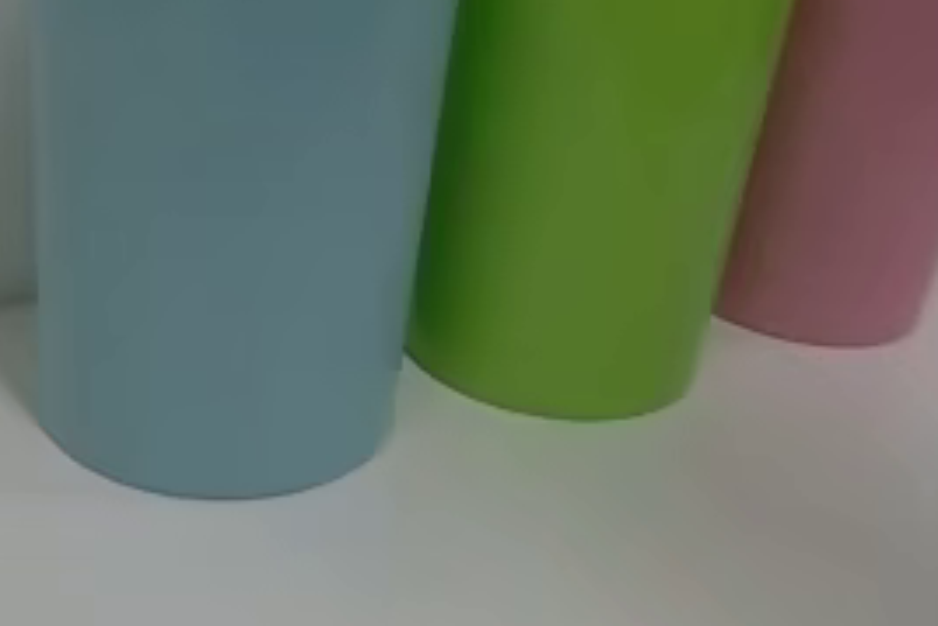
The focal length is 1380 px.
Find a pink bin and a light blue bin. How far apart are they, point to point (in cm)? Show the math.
Pink bin: pixel (897, 43), depth ~ 61.6 cm
Light blue bin: pixel (239, 113), depth ~ 44.3 cm
Offset in the image plane ~ 26.9 cm
Depth offset = 61.6 - 44.3 = 17.3 cm
Total distance = sqrt(offset in the image plane**2 + depth offset**2) = sqrt(26.9**2 + 17.3**2) = 32.0 cm
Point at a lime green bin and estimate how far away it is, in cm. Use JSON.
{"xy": [607, 92], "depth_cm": 52.6}
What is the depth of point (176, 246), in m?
0.47
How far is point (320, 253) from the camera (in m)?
0.48
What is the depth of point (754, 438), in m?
0.60
